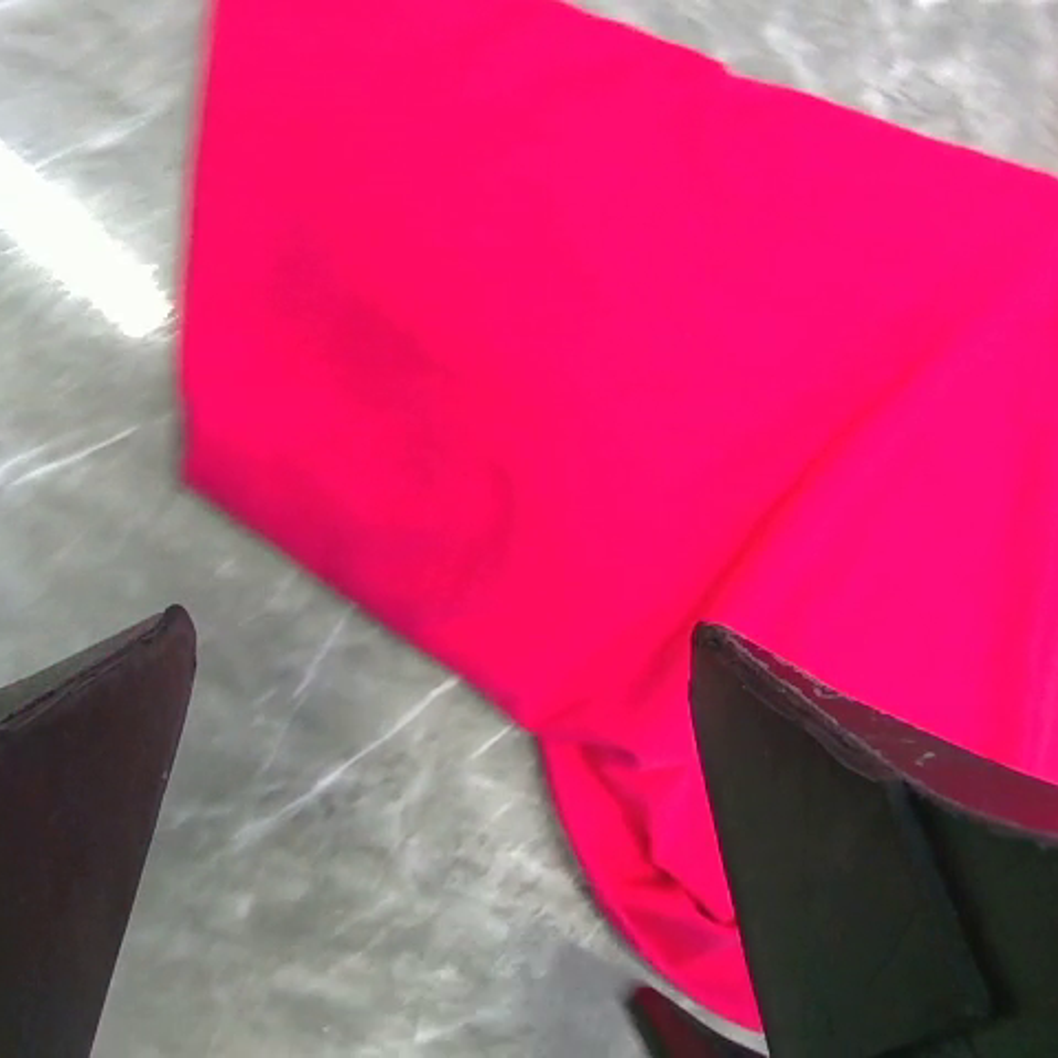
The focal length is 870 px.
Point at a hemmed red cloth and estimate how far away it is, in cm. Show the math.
Pixel: (596, 342)
Endpoints: (682, 49), (682, 986)
Size in the image = 986 - 49 = 937 px
Physical size ≈ 36.2 cm
Distance = focal length · physical size / size in the image = 870 · 36.2 / 937 = 33.6 cm
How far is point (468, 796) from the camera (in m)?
0.31
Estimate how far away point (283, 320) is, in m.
0.25
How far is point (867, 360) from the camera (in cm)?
37.1
